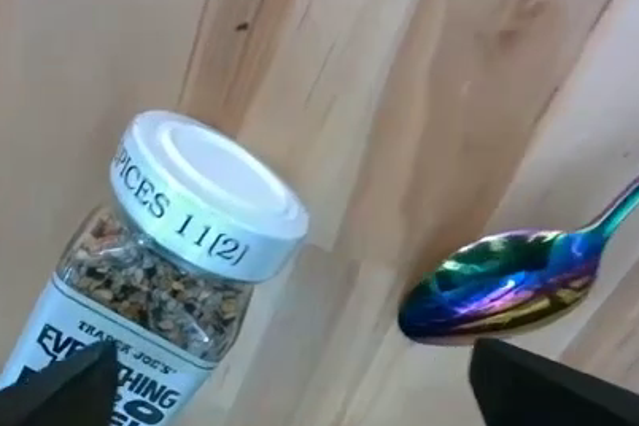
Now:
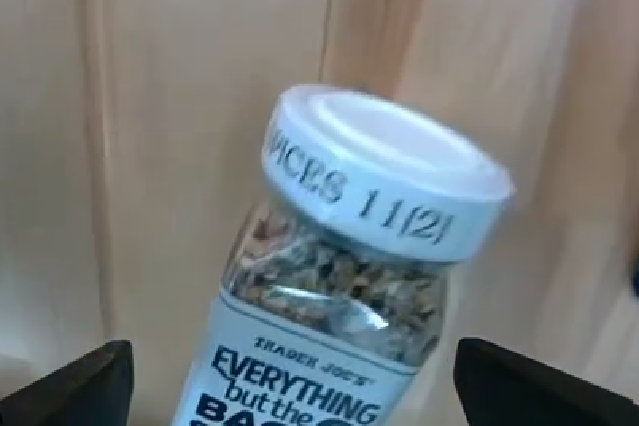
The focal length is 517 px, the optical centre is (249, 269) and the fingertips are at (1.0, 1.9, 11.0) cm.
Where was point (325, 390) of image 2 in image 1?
[134, 374]
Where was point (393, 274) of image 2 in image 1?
[205, 284]
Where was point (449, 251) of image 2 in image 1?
[244, 273]
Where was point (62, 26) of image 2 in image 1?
out of view
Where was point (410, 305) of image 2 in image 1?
[216, 312]
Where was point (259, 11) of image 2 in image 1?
[133, 37]
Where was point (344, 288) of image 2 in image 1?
[163, 289]
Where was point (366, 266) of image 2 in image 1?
[183, 274]
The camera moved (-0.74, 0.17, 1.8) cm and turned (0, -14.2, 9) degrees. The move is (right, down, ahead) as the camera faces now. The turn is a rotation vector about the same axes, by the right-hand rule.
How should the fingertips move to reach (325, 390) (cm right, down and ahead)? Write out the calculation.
In image 1: (134, 374)
Lens distortion: small
Corrected for the turn = (134, 374) rotated by (0, 14.2, -9) degrees = (281, 378)
Disparity in x = 281 − 325 = -44 px
Pixels from centre = 281 − 249 = 32 px
Depth = (focal length × move right − pixels from centre × move ahead) / disparity = (517 × (-0.74) − 32 × 1.8) / (-44) = (-382.58 − 57.6) / (-44) = -440.18 / (-44) = 10.0 cm
Right of the camera = (x − centre x) × depth / focal length = (325 − 249) × 10.0 / 517 = 1.5 cm
Down from the camera = (y − centre y) × depth / focal length = (390 − 269) × 10.0 / 517 = 2.3 cm
Offset = (right, down, depth) − fingertips = (1.5, 2.3, 10.0) − (1.0, 1.9, 11.0) = (0.5, 0.4, -1.0) cm
Would the fingertips close on that exact spot? yes
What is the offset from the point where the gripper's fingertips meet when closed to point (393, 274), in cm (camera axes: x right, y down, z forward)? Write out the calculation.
In image 1: (205, 284)
Lens distortion: small
Corrected for the turn = (205, 284) rotated by (0, 14.2, -9) degrees = (336, 281)
Disparity in x = 336 − 393 = -57 px
Pixels from centre = 336 − 249 = 87 px
Depth = (focal length × move right − pixels from centre × move ahead) / disparity = (517 × (-0.74) − 87 × 1.8) / (-57) = (-382.58 − 156.6) / (-57) = -539.18 / (-57) = 9.5 cm
Right of the camera = (x − centre x) × depth / focal length = (393 − 249) × 9.5 / 517 = 2.6 cm
Down from the camera = (y − centre y) × depth / focal length = (274 − 269) × 9.5 / 517 = 0.1 cm
Offset = (right, down, depth) − fingertips = (2.6, 0.1, 9.5) − (1.0, 1.9, 11.0) = (1.6, -1.8, -1.5) cm
Would the fingertips close on that exact spot? no
